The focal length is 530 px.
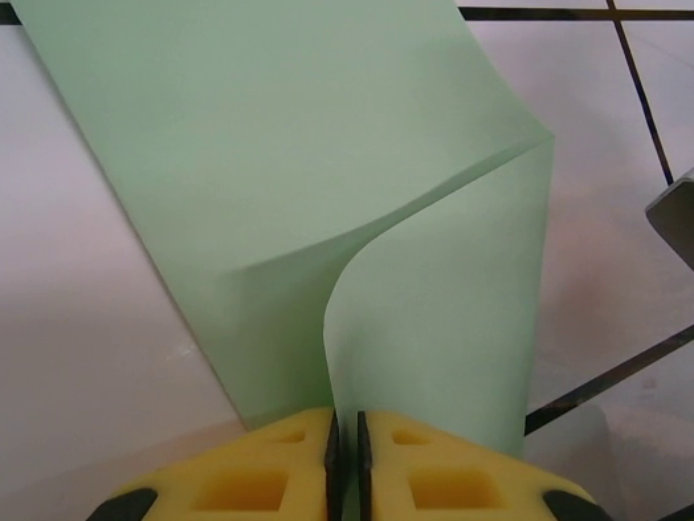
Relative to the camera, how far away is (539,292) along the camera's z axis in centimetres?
12.9

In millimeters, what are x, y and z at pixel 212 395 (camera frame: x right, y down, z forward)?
(-23, 23, 90)

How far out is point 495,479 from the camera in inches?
2.70

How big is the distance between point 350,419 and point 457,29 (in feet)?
0.322

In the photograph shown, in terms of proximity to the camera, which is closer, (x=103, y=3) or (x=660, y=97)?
(x=103, y=3)

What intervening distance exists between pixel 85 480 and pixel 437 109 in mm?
102

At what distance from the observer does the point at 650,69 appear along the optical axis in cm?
16.8

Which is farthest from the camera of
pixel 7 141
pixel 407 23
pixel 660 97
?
pixel 660 97

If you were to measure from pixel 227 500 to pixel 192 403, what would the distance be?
0.020 meters

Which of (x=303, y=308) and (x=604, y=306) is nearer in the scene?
(x=303, y=308)

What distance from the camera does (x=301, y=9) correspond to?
0.362ft

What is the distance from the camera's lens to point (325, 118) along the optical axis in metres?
0.109

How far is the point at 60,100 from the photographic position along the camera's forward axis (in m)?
0.086

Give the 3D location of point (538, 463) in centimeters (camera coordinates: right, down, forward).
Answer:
(4.3, 4.6, 12.0)

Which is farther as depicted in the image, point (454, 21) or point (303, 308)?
point (454, 21)

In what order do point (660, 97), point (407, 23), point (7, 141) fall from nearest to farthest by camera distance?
point (7, 141)
point (407, 23)
point (660, 97)

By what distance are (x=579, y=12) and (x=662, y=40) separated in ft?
0.137

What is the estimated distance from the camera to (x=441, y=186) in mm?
119

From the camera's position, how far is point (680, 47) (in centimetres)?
17.9

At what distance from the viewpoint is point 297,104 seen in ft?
0.348

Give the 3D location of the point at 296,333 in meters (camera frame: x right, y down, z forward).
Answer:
(-0.009, 0.013, 0.097)

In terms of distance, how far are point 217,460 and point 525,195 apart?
96 millimetres
